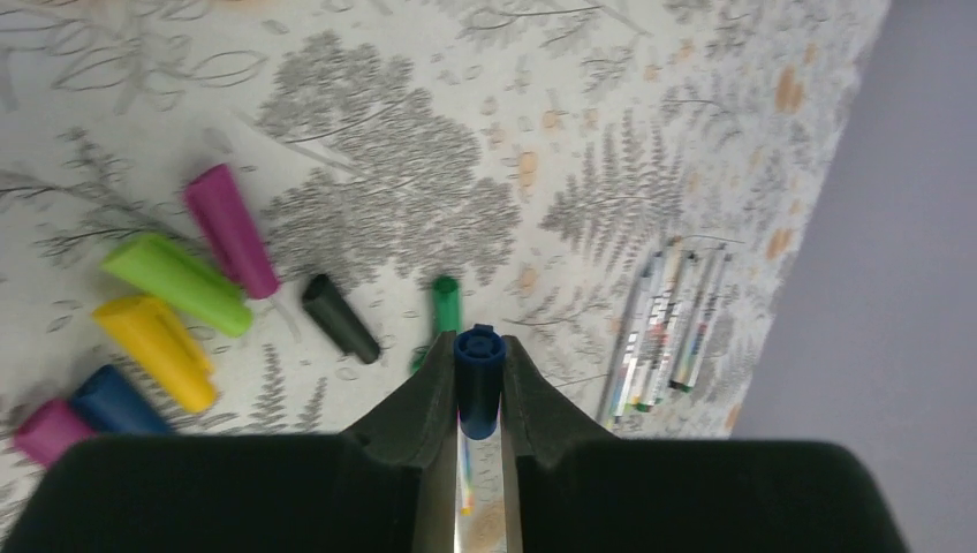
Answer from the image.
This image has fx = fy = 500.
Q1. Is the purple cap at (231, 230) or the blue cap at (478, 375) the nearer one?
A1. That's the blue cap.

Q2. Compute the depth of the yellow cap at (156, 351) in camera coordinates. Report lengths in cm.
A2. It's about 14 centimetres away.

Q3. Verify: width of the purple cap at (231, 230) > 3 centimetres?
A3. no

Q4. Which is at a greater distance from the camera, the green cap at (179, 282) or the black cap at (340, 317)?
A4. The farther one is the black cap.

